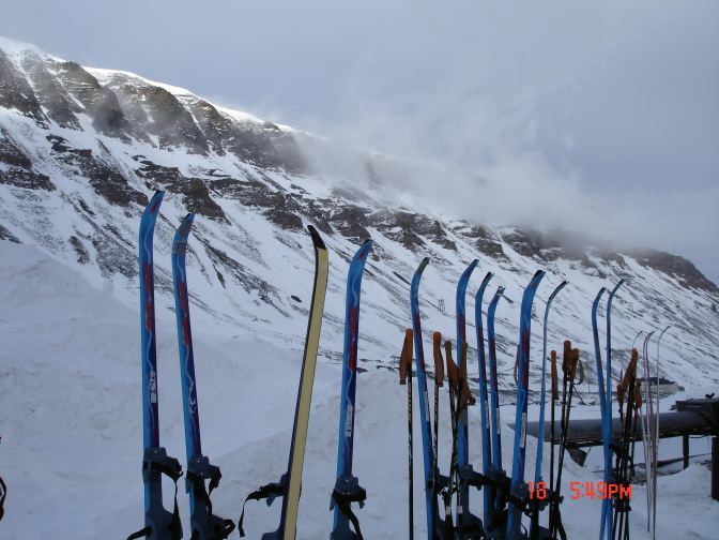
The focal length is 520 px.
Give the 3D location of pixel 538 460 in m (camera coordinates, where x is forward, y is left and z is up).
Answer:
(5.84, -2.03, -2.15)

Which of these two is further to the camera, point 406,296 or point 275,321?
point 406,296

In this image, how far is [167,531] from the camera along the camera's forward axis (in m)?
3.83

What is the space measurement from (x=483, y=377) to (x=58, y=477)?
265 inches

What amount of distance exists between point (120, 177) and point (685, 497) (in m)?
71.4

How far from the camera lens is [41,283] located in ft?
51.0

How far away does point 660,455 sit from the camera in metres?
21.1

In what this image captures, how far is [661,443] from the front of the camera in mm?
24453

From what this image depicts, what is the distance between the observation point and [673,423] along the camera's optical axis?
15.3 metres

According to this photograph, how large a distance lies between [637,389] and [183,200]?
7597 cm

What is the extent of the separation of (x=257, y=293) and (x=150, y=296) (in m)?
52.1

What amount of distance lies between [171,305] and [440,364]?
127ft

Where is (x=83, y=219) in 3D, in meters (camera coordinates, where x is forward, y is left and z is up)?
(54.44, 29.10, 5.37)

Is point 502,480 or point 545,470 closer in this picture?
point 502,480

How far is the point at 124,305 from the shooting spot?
1681cm

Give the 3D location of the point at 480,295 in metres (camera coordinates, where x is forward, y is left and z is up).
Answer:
(5.94, -1.40, -0.29)

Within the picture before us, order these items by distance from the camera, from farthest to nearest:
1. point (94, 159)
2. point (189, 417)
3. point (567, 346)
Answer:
point (94, 159)
point (567, 346)
point (189, 417)

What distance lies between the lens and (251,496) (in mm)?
3898

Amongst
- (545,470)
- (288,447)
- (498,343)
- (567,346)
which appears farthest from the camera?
(498,343)

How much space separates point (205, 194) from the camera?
7725 cm

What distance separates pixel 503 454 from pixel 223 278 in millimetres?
49239

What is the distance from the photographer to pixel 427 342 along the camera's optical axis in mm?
55125

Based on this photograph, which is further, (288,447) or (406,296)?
(406,296)
